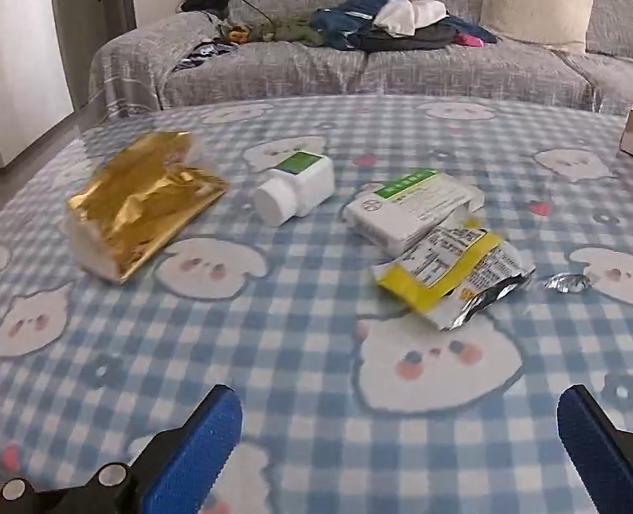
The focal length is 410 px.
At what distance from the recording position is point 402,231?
29.5 centimetres

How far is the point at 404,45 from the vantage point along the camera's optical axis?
3.536 feet

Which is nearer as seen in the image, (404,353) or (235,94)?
(404,353)

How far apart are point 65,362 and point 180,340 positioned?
10.4 cm

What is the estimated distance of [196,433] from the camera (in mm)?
88

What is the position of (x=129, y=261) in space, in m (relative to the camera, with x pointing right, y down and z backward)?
(-0.161, 0.002, -0.320)

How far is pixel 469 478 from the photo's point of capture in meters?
0.171

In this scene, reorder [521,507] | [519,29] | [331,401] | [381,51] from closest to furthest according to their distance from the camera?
[521,507], [331,401], [381,51], [519,29]

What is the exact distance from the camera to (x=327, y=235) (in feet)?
1.098

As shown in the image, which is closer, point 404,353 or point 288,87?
point 404,353

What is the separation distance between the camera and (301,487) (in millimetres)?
182

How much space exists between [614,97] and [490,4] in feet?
2.209

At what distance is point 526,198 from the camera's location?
0.352 metres

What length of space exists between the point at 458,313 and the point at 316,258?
12.0 cm

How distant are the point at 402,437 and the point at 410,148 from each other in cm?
34.0

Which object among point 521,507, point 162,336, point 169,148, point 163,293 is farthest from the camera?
point 169,148

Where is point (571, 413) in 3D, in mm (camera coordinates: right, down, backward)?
(66, 42, -86)

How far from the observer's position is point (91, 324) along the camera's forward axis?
0.951ft

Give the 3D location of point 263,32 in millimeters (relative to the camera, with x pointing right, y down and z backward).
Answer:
(-245, -859, -1401)

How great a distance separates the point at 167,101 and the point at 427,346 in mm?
1215

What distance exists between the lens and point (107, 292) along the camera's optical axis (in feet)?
1.038

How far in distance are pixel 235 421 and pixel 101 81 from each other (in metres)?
1.390

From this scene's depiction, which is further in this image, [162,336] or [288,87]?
[288,87]
